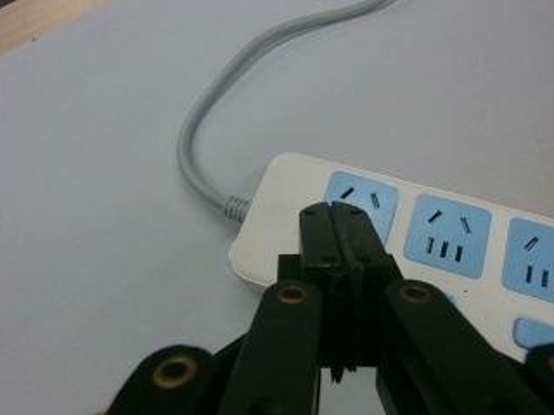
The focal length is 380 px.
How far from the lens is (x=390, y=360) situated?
7.1 cm

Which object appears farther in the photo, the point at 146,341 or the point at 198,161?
the point at 198,161

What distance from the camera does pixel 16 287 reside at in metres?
0.22

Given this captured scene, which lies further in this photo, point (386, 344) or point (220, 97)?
point (220, 97)

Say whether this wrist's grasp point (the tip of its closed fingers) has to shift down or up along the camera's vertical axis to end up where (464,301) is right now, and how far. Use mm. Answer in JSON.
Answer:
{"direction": "down", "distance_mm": 32}

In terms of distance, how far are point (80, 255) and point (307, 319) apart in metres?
0.20

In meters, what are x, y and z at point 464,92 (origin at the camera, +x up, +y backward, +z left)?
(0.074, -0.233, -0.121)

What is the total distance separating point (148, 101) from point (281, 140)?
0.10m

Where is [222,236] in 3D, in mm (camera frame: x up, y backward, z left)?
(-16, -214, 30)

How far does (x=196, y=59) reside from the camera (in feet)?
0.90

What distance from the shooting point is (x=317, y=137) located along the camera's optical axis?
0.23 metres

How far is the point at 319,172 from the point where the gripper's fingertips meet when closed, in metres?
0.08

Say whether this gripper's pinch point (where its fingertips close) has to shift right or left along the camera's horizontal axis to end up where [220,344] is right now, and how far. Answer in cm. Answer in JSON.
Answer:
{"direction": "left", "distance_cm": 4.4}

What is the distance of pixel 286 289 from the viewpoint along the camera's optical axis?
75mm

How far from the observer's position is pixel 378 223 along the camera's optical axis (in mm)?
172

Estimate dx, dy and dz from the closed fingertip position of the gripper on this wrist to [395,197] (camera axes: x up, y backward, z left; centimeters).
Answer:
(1.2, -6.4, -4.0)

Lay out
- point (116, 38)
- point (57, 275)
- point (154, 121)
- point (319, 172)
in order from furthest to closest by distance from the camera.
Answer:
point (116, 38) > point (154, 121) > point (57, 275) > point (319, 172)

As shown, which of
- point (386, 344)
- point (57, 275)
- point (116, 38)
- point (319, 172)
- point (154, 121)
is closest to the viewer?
point (386, 344)

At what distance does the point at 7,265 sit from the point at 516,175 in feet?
0.97

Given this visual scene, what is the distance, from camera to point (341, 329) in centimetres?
8.0

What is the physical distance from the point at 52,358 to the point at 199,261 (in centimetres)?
8.8

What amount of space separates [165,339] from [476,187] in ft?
0.61

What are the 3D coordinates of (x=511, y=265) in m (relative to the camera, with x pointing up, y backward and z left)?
(-0.025, -0.158, -0.103)

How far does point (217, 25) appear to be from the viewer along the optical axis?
287 mm

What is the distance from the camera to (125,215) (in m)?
0.23

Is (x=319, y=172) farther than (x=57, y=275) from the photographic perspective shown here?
No

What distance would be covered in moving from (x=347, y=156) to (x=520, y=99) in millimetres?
117
